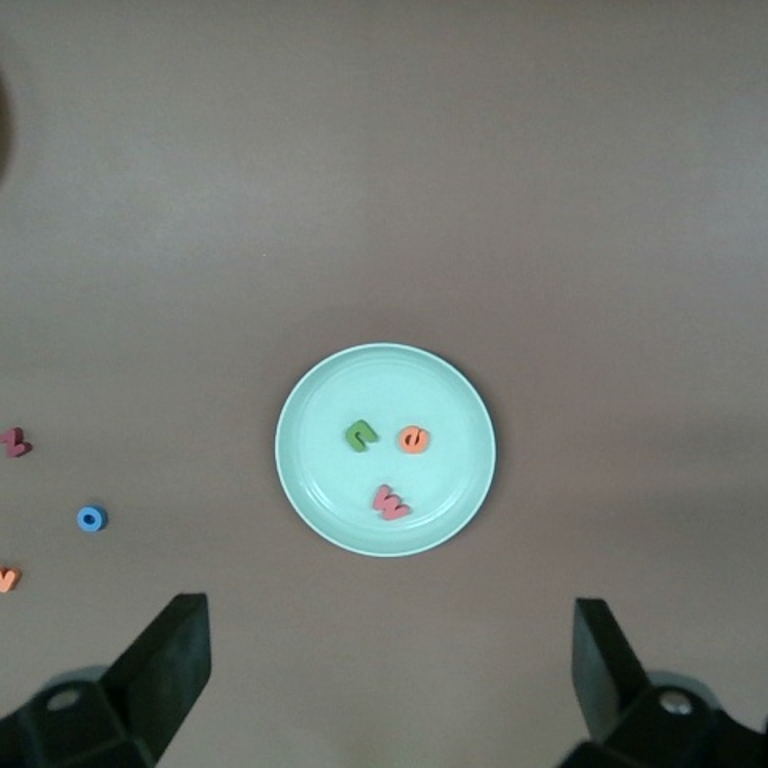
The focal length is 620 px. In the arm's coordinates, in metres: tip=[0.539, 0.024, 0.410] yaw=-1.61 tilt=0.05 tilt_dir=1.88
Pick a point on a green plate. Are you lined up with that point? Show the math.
Green plate: pixel (442, 392)
Spot straight below the gripper: (442, 392)
Offset right in the image ≈ 0.000 m
Offset up in the image ≈ -0.001 m
Image right, in the arm's axes = (cos(yaw), sin(yaw)) = (cos(-1.61), sin(-1.61)) = (-0.039, -0.999)
Image up, in the arm's axes = (-sin(yaw), cos(yaw)) = (0.999, -0.039)
Move = offset right * image right + offset up * image up = 0.000 * (-0.039, -0.999) + (-0.001) * (0.999, -0.039) = (-0.001, 0.000) m
New position = tip + move = (0.539, 0.024) + (-0.001, 0.000) = (0.538, 0.024) m
Distance to move = sqrt((-0.001)^2 + 0.000^2) = 0.001 m
Lined up (within 0.02 m)? 0.001 < 0.02, so yes
